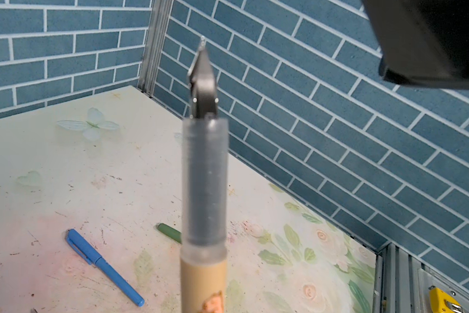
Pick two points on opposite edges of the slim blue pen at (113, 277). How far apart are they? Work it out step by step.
Physical span ≈ 13.4 cm
Edges: (67, 233), (142, 305)
Span in pixels = √((142 - 67)² + (305 - 233)²) = 104 px
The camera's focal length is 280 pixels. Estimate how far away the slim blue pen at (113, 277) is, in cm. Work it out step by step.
Distance = focal length · physical span / span in pixels = 280 · 13.4 / 104 = 36.1 cm
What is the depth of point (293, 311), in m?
0.421
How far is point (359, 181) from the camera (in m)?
0.612
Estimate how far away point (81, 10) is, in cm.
51.4
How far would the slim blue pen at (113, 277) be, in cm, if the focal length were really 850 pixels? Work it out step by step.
Distance = focal length · physical span / span in pixels = 850 · 13.4 / 104 = 109.5 cm
